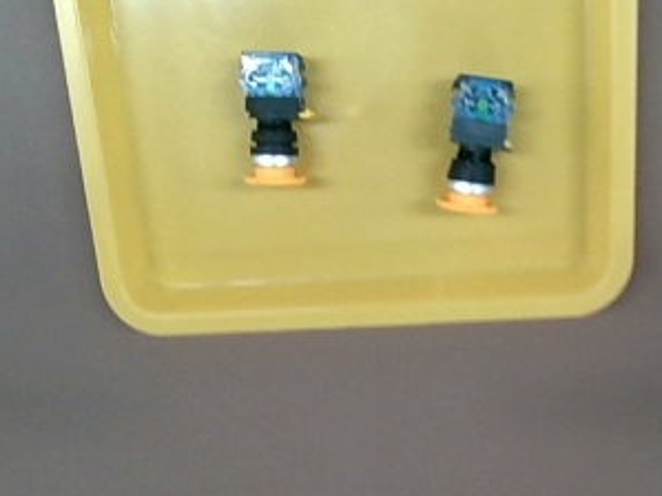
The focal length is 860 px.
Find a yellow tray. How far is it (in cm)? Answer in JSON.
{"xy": [359, 313], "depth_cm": 55.0}
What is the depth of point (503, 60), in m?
0.52
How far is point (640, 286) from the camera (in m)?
0.55
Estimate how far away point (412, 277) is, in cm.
56.2
